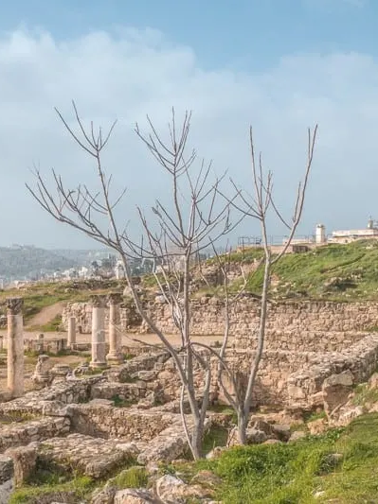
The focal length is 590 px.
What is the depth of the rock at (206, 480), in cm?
729.3
